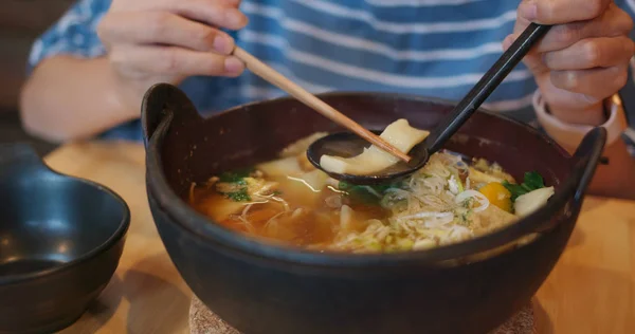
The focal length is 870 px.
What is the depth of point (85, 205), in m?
0.477
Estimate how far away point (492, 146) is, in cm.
49.5
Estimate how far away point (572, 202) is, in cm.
37.8
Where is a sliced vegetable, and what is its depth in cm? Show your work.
Location: (376, 153)
Opposite edges: (325, 169), (428, 131)
Size in pixels = √((428 - 325)² + (169 - 131)²) = 110 px
True size ≈ 5.8 cm
Distance = focal length · true size / size in pixels = 870 · 5.8 / 110 = 45.9 cm
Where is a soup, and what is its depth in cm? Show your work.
Location: (366, 209)
Opposite edges: (192, 203), (550, 193)
Size in pixels = √((550 - 192)² + (203 - 193)²) = 358 px
True size ≈ 18.7 cm
Distance = focal length · true size / size in pixels = 870 · 18.7 / 358 = 45.4 cm
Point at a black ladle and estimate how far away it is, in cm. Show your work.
Location: (442, 129)
Opposite edges: (334, 178), (548, 30)
Size in pixels = √((548 - 334)² + (178 - 30)²) = 260 px
True size ≈ 13.5 cm
Distance = focal length · true size / size in pixels = 870 · 13.5 / 260 = 45.2 cm
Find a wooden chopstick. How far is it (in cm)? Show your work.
Location: (314, 101)
Opposite edges: (234, 51), (407, 161)
Size in pixels = √((407 - 234)² + (161 - 51)²) = 205 px
True size ≈ 11.0 cm
Distance = focal length · true size / size in pixels = 870 · 11.0 / 205 = 46.7 cm
